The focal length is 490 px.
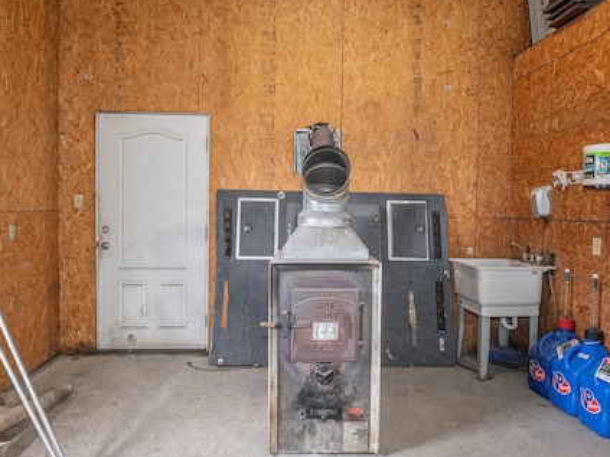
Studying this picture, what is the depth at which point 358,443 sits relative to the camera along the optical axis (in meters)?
2.56

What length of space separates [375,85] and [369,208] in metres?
1.09

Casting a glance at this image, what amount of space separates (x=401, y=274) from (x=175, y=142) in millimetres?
2249

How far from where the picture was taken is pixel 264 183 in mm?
4255

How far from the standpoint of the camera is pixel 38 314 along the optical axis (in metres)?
3.91

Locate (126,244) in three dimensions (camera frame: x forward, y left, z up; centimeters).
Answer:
(427, 154, -14)

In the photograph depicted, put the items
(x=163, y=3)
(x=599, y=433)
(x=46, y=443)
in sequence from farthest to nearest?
1. (x=163, y=3)
2. (x=599, y=433)
3. (x=46, y=443)

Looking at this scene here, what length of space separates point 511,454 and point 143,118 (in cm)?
368

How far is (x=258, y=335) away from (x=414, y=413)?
1426mm

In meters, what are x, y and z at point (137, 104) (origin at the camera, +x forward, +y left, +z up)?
(4.23, 1.42, 1.06)

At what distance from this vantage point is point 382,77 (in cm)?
427

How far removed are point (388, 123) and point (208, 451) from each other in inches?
117

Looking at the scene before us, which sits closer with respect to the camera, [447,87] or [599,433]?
[599,433]

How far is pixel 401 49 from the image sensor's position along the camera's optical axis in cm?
427

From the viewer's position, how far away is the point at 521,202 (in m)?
4.17

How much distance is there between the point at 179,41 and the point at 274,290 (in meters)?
2.69

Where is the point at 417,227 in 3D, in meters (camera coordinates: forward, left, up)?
(4.20, -0.98, 0.01)

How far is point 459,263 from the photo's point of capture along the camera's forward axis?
3.95 meters

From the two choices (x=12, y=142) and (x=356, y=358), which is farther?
(x=12, y=142)

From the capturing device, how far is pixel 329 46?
4236 millimetres

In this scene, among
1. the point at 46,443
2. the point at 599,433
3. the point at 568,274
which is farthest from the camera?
the point at 568,274

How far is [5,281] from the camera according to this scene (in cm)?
345

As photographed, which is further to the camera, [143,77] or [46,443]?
[143,77]
